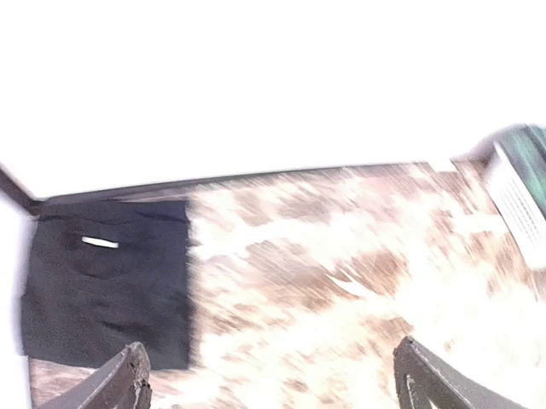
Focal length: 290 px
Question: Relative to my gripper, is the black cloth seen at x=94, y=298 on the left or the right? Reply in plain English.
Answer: The answer is left.

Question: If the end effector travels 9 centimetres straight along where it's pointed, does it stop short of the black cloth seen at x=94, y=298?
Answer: Yep.

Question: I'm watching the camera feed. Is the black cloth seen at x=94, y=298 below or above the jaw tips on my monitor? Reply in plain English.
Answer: The black cloth seen at x=94, y=298 appears above the jaw tips in the image.

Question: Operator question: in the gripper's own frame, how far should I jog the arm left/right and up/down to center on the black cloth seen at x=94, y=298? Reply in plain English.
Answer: You'd move 22.7 centimetres to the left and 15.5 centimetres down.

